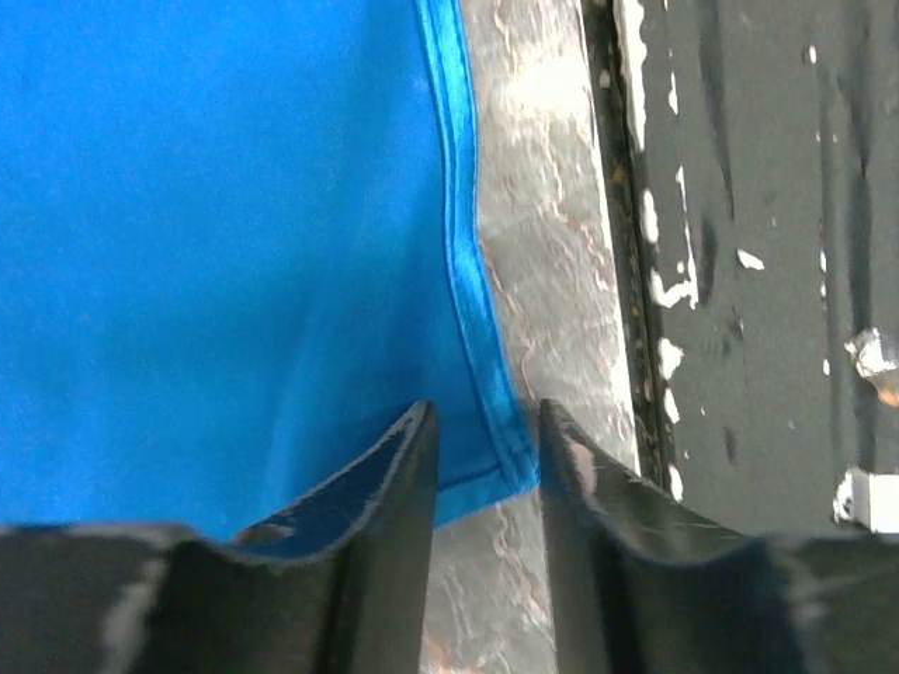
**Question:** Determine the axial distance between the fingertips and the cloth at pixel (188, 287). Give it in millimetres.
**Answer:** 24

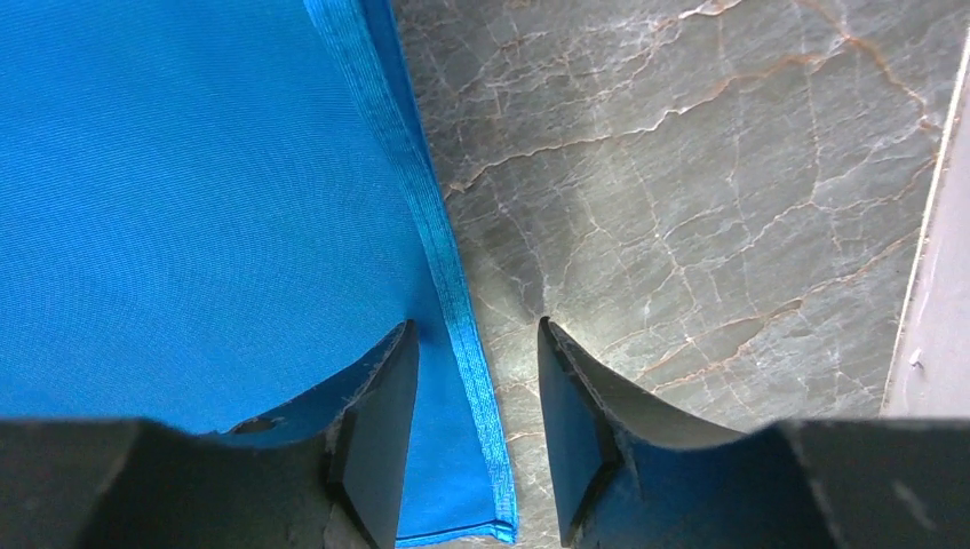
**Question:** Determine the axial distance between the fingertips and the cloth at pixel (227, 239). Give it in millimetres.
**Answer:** 11

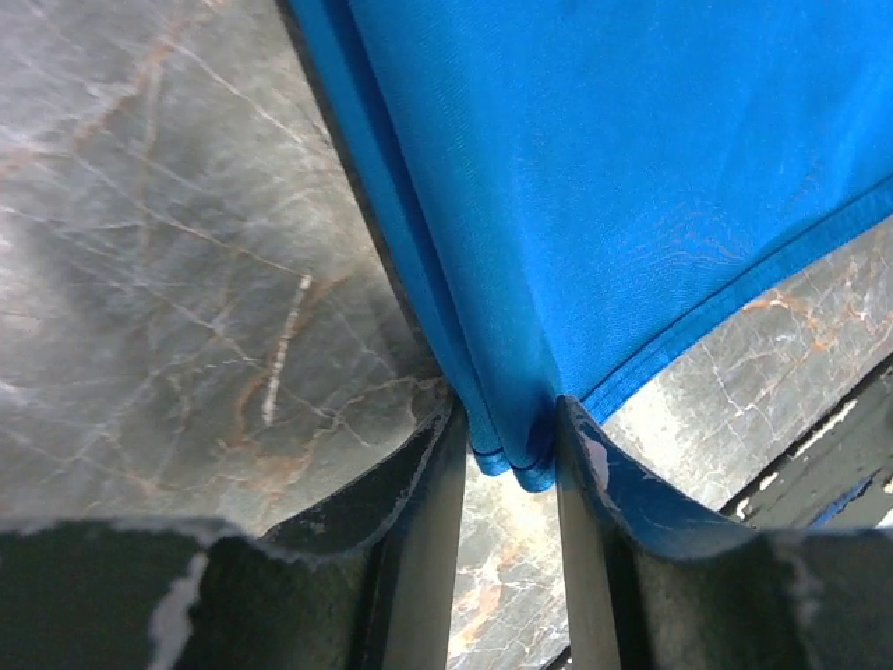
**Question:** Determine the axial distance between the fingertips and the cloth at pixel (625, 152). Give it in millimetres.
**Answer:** 51

